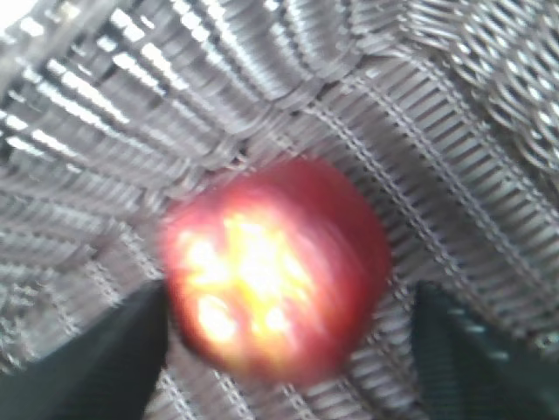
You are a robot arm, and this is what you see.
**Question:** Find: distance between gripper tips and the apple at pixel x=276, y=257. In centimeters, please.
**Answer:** 3.0

